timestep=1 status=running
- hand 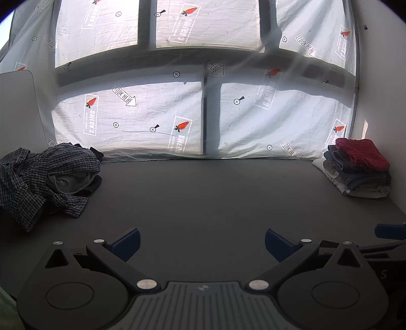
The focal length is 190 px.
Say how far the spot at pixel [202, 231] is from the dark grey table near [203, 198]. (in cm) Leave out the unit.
15.6

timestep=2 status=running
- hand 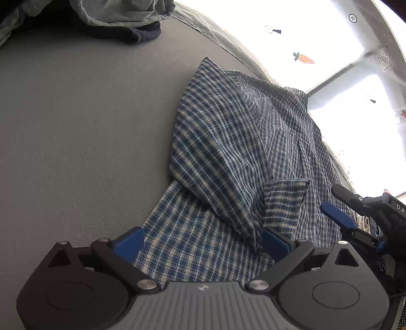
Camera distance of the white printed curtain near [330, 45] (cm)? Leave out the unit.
36.0

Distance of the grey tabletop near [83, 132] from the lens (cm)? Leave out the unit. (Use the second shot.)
15.7

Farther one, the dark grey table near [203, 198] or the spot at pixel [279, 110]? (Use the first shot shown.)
spot at pixel [279, 110]

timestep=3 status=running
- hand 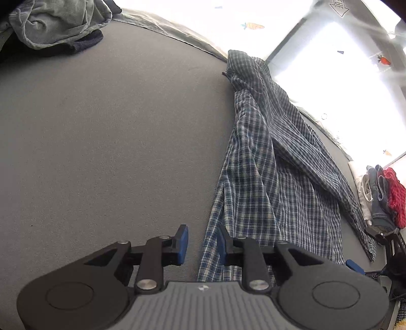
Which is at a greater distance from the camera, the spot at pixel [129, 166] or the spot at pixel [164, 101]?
spot at pixel [164, 101]

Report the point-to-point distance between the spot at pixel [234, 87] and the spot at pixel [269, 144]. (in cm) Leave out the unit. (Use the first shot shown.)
34.3

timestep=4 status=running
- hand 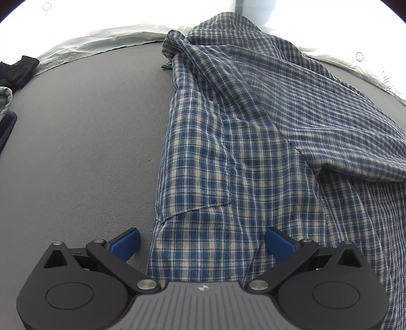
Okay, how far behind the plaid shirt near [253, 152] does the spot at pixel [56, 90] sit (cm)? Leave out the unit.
9.2

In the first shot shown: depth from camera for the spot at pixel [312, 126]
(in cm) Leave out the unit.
86.6

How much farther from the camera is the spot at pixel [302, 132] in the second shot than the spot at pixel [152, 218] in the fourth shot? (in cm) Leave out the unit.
28.6

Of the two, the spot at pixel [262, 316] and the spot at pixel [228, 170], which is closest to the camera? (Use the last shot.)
spot at pixel [262, 316]

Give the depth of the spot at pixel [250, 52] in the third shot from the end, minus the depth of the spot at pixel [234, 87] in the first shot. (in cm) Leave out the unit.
-26.8

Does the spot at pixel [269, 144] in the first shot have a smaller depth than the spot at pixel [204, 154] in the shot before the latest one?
No.

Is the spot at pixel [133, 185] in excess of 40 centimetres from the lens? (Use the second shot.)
No.

